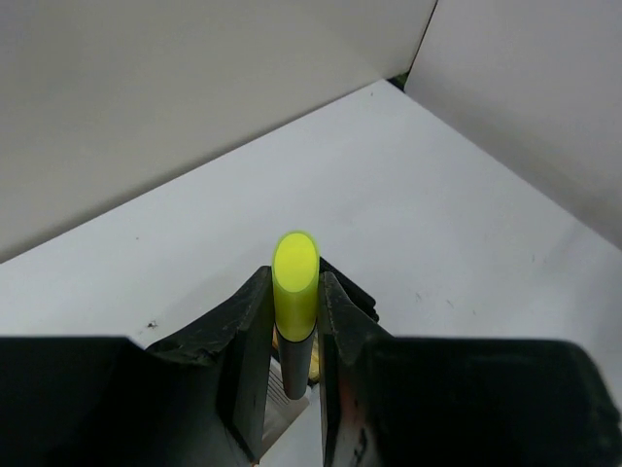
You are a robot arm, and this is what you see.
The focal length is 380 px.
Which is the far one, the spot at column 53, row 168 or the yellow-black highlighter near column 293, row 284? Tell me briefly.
The spot at column 53, row 168 sits farther back.
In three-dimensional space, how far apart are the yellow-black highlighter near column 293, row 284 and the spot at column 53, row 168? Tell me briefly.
It's about 330 mm.
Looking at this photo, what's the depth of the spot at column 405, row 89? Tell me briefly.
Maybe 712 mm.
